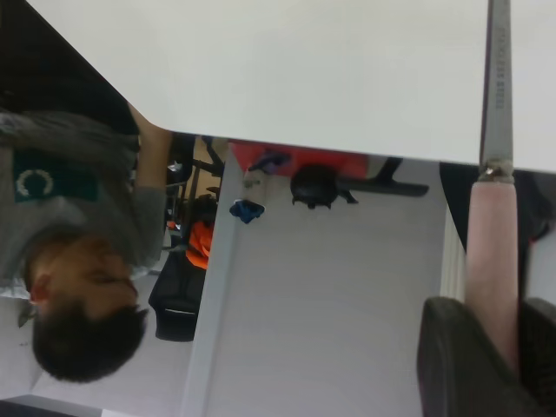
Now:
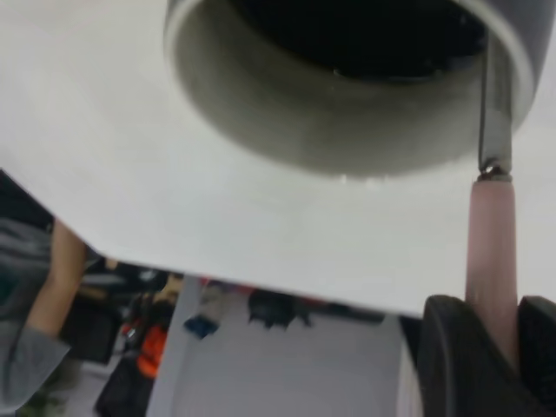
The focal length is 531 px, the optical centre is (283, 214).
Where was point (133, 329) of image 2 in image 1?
[178, 225]
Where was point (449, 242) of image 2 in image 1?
[516, 65]
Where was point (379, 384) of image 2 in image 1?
[424, 253]
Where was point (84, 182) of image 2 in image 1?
[134, 36]
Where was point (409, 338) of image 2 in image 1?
[454, 206]
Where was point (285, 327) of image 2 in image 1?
[328, 206]
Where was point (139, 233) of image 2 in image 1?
[189, 95]
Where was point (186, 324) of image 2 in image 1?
[231, 210]
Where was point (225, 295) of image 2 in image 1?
[267, 180]
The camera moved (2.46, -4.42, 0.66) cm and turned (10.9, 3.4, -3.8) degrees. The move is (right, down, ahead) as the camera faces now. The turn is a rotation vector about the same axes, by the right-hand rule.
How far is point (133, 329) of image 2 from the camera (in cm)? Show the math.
Same point in image 1: (178, 225)
Lens distortion: small
Without the rotation = (178, 225) rotated by (-10.9, -3.4, 3.8) degrees = (138, 320)
Disparity in y = 320 − 329 = -9 px, too small to triangulate
Estimated depth ≈ 311.2 cm
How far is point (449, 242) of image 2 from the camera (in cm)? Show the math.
Same point in image 1: (516, 65)
Lens distortion: small
Without the rotation = (516, 65) rotated by (-10.9, -3.4, 3.8) degrees = (478, 186)
Disparity in y = 186 − 242 = -56 px
Pixels from centre = 186 − 214 = -28 px
Depth = (focal length × move down − pixels from centre × move ahead) ÷ disparity = (531 × (-4.42) − (-28) × 0.66) ÷ (-56) = (-2347.02 − (-18.48)) ÷ (-56) = -2328.54 ÷ (-56) = 41.6 cm
